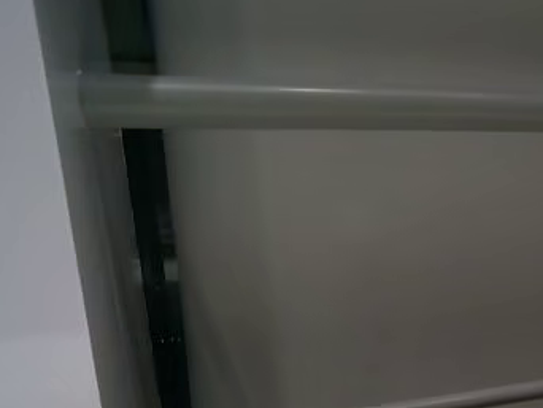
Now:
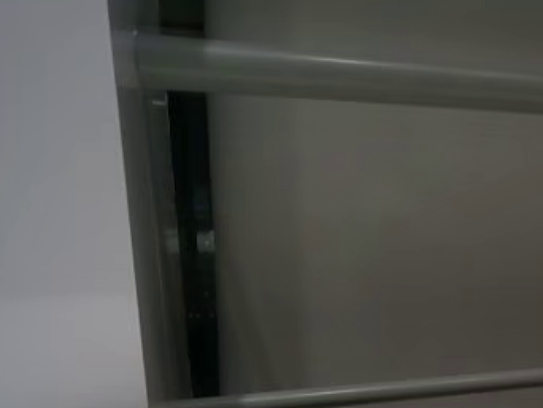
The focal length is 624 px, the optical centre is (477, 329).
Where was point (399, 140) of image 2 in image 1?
[361, 162]
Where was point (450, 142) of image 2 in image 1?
[413, 161]
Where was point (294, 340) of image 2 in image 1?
[266, 369]
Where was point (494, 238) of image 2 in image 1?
[463, 255]
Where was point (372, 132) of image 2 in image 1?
[333, 155]
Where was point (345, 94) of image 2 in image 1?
[300, 122]
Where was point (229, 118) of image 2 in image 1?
[187, 149]
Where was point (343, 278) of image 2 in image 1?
[313, 303]
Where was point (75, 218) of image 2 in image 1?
[22, 267]
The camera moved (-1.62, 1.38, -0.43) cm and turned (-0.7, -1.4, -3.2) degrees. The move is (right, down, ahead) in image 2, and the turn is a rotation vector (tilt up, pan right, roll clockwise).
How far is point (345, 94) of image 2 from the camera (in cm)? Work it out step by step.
Same point in image 1: (300, 122)
Lens distortion: small
With the camera's turn undone = (300, 122) rotated by (0.7, 1.4, 3.2) degrees = (328, 106)
Disparity in x = 328 - 345 = -17 px
Pixels from centre = 328 - 477 = -149 px
Depth = (focal length * move right - pixels from centre * move ahead) / disparity = (624 * (-1.62) - (-149) * (-0.43)) / (-17) = (-1010.88 - 64.07) / (-17) = -1074.95 / (-17) = 63.2 cm
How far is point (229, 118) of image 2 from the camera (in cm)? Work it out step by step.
Same point in image 1: (187, 149)
Lens distortion: small
With the camera's turn undone = (187, 149) rotated by (0.7, 1.4, 3.2) degrees = (215, 127)
Disparity in x = 215 - 229 = -14 px
Pixels from centre = 215 - 477 = -262 px
Depth = (focal length * move right - pixels from centre * move ahead) / disparity = (624 * (-1.62) - (-262) * (-0.43)) / (-14) = (-1010.88 - 112.66) / (-14) = -1123.54 / (-14) = 80.3 cm
